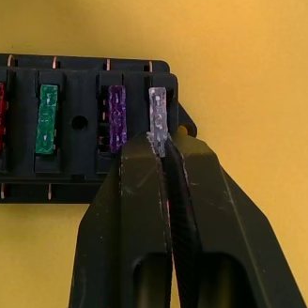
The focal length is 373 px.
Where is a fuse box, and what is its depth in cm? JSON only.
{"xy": [78, 130], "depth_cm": 12.4}
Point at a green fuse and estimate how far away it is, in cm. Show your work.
Location: (46, 119)
Edge pixels: (44, 154), (49, 84)
Size in pixels = sqrt((49 - 44)**2 + (154 - 84)**2) = 70 px
Real size ~ 2.3 cm
Depth = focal length * real size / size in pixels = 373 * 2.3 / 70 = 12.3 cm
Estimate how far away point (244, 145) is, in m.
0.145
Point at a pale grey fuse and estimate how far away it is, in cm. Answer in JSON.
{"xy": [155, 107], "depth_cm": 11.2}
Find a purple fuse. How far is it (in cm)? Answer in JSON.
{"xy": [117, 119], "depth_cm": 12.0}
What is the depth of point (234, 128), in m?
0.145
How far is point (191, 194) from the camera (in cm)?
6.8
